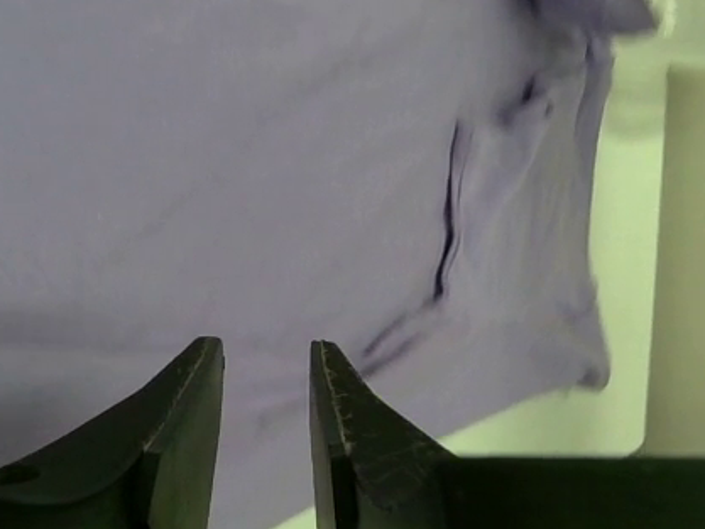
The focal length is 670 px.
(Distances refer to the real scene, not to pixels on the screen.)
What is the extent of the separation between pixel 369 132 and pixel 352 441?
0.242 metres

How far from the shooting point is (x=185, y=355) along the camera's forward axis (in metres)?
0.129

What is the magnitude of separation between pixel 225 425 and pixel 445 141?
0.659 ft

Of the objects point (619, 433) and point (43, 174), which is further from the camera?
point (619, 433)

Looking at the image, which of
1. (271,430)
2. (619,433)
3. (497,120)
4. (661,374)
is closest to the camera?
(271,430)

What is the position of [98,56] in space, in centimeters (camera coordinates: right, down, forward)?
(-7.9, -6.5, 20.0)

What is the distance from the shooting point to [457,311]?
0.383 meters

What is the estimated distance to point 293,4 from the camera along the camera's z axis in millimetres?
268

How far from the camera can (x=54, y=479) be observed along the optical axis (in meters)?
0.069

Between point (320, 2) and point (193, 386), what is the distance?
0.216m

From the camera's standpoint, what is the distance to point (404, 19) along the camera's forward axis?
0.330 metres

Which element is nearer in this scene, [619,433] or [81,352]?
[81,352]

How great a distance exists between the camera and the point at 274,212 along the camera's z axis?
267 mm

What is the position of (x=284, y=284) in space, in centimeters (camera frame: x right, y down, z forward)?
(-2.8, 0.8, 27.4)

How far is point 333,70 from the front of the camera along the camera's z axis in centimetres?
29.0

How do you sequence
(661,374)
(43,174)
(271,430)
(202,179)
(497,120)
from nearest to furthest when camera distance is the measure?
(43,174), (202,179), (271,430), (497,120), (661,374)

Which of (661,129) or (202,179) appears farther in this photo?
(661,129)

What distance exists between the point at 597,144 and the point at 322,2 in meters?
0.334

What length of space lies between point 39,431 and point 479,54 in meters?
0.313

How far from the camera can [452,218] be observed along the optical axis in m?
0.375

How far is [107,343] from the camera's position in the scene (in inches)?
8.23

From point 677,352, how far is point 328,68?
0.608 m

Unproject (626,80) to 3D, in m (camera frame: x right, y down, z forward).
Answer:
(0.238, -0.161, 0.606)
